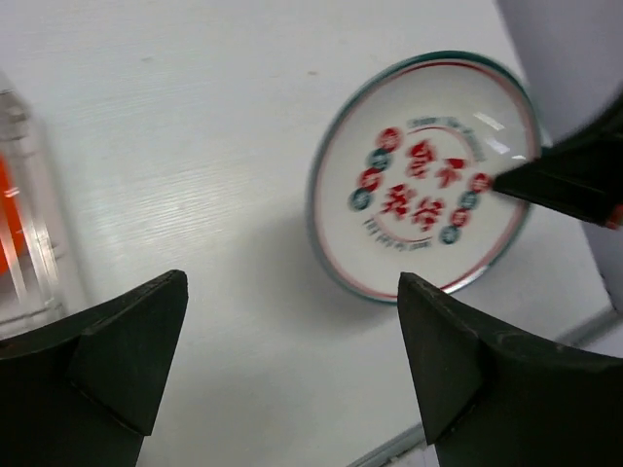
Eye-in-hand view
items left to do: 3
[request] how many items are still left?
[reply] There are 3 items left.
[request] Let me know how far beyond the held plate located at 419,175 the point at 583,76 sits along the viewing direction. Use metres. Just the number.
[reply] 0.305
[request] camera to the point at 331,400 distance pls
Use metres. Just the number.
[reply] 0.453
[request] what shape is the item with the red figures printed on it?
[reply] round
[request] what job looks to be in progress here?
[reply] handling a plate
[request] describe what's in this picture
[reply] A white plate with red and blue markings is held by a black gripper over a white table, with a white rack holding something orange at the left edge and two black gripper fingers in the foreground.
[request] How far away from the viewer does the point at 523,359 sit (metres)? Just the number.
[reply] 0.064
